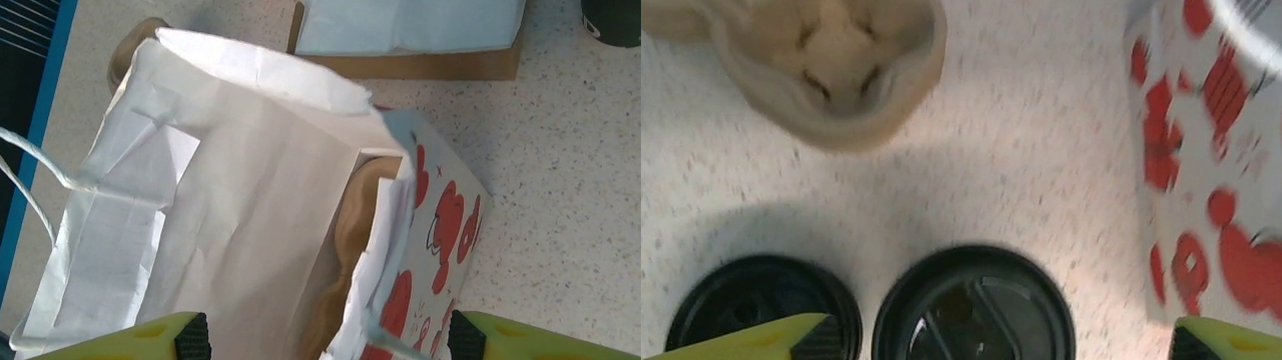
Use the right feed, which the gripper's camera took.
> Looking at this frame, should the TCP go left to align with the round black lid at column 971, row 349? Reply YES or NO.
YES
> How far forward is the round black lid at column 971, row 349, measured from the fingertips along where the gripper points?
roughly 81 millimeters
